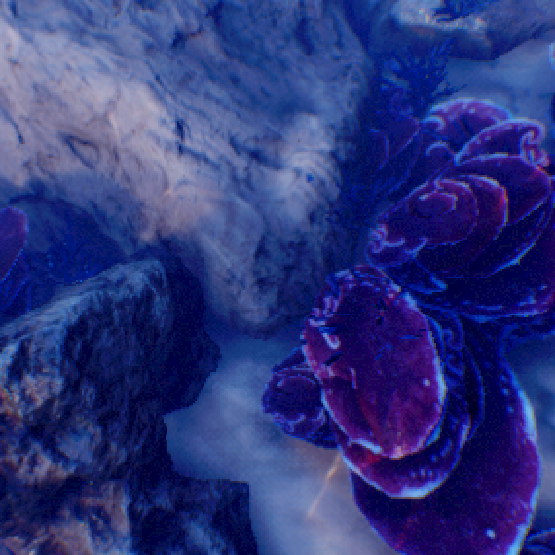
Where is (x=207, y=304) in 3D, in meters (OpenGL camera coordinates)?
(-0.58, -0.22, -4.88)

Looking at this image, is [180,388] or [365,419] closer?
[365,419]

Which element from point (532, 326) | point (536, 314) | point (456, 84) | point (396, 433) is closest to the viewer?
point (396, 433)

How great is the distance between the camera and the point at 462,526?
3361 millimetres

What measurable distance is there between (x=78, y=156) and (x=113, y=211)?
503 millimetres

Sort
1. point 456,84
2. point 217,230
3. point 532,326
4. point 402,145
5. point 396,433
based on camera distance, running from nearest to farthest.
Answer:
point 396,433, point 532,326, point 217,230, point 402,145, point 456,84

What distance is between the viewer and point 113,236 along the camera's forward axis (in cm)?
504

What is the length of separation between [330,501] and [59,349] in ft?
6.50

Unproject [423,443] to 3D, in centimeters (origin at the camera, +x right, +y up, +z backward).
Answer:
(69, -82, -319)

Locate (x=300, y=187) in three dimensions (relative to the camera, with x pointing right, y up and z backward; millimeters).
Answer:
(134, 639, -4644)

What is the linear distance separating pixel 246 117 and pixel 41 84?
155cm

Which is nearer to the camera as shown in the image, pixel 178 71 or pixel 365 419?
pixel 365 419

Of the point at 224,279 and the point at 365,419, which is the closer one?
the point at 365,419

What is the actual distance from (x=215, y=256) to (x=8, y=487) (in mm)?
2086

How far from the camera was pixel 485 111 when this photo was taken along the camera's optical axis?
16.7ft

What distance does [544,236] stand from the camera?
3.79 m

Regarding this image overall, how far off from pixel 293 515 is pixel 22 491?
173 cm

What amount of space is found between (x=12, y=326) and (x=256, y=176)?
6.75 ft

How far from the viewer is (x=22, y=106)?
461cm

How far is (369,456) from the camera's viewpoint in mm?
3417

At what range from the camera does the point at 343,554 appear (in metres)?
3.90

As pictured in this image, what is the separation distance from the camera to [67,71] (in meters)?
4.45

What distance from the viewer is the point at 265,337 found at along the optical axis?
4710mm
